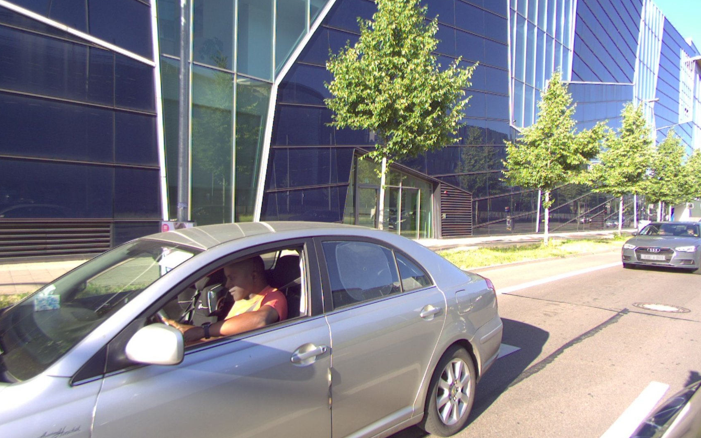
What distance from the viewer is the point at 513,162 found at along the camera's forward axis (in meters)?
18.2

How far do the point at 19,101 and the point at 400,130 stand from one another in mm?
8371

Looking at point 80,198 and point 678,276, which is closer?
point 80,198

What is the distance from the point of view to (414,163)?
17980 mm

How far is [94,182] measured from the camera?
31.6 ft

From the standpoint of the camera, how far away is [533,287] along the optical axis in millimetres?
8561

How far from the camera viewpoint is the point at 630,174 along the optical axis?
23.4 meters

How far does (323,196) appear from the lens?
14.6 m

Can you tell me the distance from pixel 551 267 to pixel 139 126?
11.7 m

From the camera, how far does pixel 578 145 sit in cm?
1615

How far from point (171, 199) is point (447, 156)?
1296 centimetres

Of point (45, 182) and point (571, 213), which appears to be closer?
point (45, 182)

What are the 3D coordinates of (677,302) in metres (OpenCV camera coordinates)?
(5.63, 1.38, 7.37)

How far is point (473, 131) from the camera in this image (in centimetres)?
2101

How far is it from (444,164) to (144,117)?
43.5ft

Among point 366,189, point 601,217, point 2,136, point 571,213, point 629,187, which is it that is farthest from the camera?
point 601,217

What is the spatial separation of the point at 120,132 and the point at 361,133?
8.54m

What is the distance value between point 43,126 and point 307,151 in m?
7.46

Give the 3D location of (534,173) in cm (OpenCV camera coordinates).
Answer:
(765, -183, 1748)

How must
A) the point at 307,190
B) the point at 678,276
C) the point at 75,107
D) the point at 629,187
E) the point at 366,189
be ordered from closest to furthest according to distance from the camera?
1. the point at 75,107
2. the point at 678,276
3. the point at 307,190
4. the point at 366,189
5. the point at 629,187

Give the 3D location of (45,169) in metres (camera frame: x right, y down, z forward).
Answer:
(-6.93, -1.08, 8.93)

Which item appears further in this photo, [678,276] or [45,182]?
[678,276]

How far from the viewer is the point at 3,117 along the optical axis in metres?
8.36
